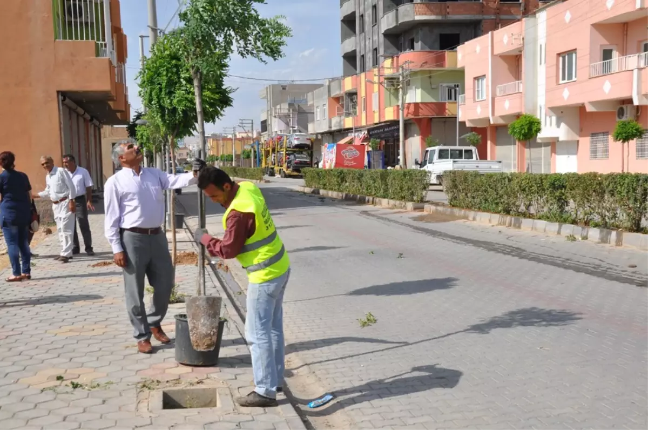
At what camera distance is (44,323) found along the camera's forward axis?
7.54m

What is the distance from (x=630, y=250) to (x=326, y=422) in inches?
351

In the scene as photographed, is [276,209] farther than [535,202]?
Yes

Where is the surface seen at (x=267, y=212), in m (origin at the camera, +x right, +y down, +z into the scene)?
(-0.40, -0.02, 4.93)

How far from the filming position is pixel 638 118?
90.9 ft

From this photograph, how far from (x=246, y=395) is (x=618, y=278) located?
6543 millimetres

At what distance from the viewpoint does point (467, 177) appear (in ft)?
61.6

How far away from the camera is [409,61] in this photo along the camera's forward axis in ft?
157

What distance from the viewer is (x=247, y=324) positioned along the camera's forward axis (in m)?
5.00

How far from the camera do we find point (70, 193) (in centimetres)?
1153

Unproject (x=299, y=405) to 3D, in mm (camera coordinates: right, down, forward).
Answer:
(-182, 1410, 5176)

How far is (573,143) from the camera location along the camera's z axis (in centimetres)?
3278

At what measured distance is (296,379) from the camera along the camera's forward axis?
586 centimetres

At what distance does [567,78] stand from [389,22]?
20.7 m

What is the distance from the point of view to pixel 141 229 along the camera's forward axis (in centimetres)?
625

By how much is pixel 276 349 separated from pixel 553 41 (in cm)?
3109

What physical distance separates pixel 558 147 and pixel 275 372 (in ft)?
104

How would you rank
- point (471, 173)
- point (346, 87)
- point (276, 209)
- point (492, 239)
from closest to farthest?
point (492, 239) → point (471, 173) → point (276, 209) → point (346, 87)

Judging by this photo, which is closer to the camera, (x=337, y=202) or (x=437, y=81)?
(x=337, y=202)

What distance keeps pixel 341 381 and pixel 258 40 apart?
490cm

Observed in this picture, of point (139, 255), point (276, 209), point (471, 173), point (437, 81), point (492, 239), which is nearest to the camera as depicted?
point (139, 255)

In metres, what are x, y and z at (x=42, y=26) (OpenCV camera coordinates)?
(-8.11, -5.43, 20.20)

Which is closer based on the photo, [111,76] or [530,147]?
[111,76]
